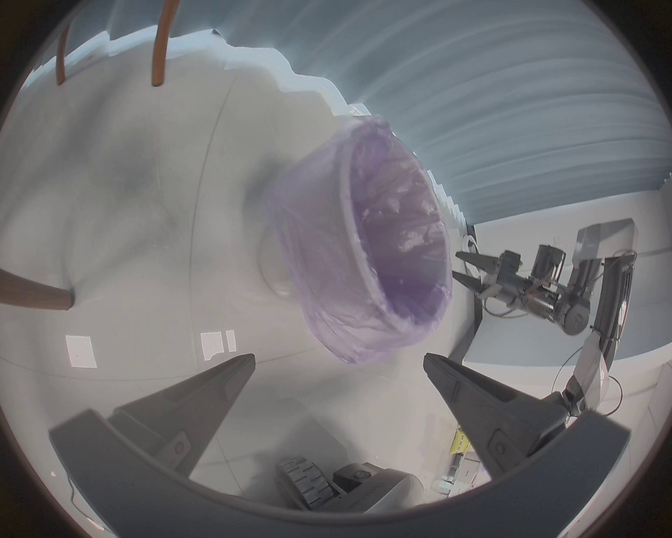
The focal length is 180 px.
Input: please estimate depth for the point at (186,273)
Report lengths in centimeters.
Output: about 22.5 cm
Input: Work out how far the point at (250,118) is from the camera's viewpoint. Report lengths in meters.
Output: about 0.304 m
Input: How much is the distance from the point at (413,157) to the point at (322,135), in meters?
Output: about 0.333 m
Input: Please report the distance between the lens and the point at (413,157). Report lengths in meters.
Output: about 0.238 m
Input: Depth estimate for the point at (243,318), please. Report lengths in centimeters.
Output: about 27.5 cm
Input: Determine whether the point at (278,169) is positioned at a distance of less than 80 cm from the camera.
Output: yes
